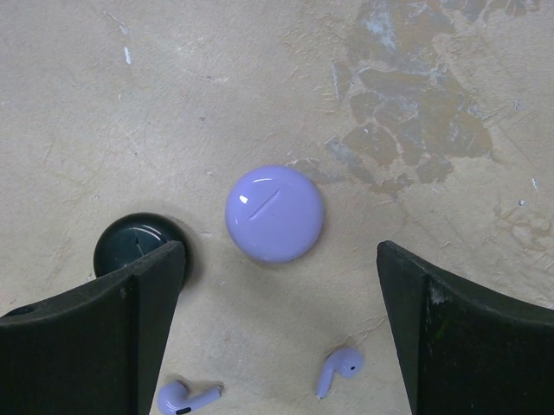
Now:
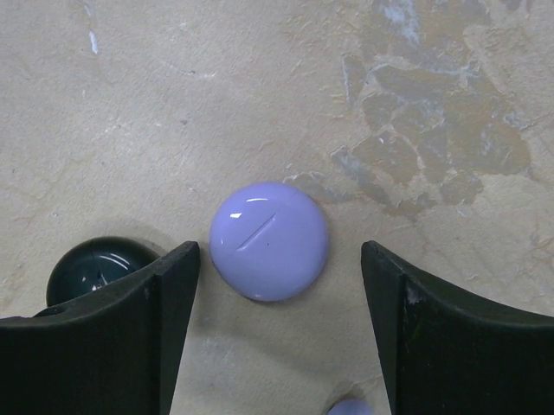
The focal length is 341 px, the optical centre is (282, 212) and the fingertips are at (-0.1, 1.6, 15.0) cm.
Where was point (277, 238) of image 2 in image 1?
[280, 210]
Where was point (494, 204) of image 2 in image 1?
[462, 182]
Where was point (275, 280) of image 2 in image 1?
[280, 245]
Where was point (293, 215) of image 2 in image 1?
[293, 193]
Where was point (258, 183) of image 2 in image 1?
[264, 167]
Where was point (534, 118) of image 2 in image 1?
[494, 110]
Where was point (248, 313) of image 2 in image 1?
[258, 277]
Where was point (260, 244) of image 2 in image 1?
[267, 214]
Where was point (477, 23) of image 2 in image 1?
[443, 32]
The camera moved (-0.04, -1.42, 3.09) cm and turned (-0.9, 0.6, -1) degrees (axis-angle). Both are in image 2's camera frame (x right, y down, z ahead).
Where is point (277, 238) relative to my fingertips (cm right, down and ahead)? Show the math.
In image 1: (280, 210)
Lens distortion: small
With the camera's turn undone = (280, 210) rotated by (0.9, -0.6, 1) degrees = (277, 205)
Parallax in y = 205 - 238 = -33 px
Pixels from centre = 205 - 212 = -7 px
Depth = (focal length * move down - pixels from centre * move ahead) / parallax = (341 * (-1.42) - (-7) * 3.09) / (-33) = (-484.22 - (-21.63)) / (-33) = -462.59 / (-33) = 14.0 cm
Right of the camera = (x - centre x) * depth / focal length = (277 - 282) * 14.0 / 341 = -0.2 cm
Down from the camera = (y - centre y) * depth / focal length = (238 - 212) * 14.0 / 341 = 1.1 cm
Offset = (right, down, depth) - fingertips = (-0.2, 1.1, 14.0) - (-0.1, 1.6, 15.0) = (-0.1, -0.5, -1.0) cm
Between the fingers? maybe
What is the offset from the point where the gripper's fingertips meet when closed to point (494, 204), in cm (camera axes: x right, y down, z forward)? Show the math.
In image 1: (462, 182)
Lens distortion: small
With the camera's turn undone = (462, 182) rotated by (0.9, -0.6, 1) degrees = (458, 180)
Parallax in x = 458 - 494 = -36 px
Pixels from centre = 458 - 282 = 176 px
Depth = (focal length * move right - pixels from centre * move ahead) / parallax = (341 * (-0.04) - 176 * 3.09) / (-36) = (-13.64 - 543.84) / (-36) = -557.48 / (-36) = 15.5 cm
Right of the camera: about 9.8 cm
Down from the camera: about -0.3 cm
Offset = (right, down, depth) - fingertips = (9.8, -0.3, 15.5) - (-0.1, 1.6, 15.0) = (9.9, -1.9, 0.5) cm
Between the fingers? no
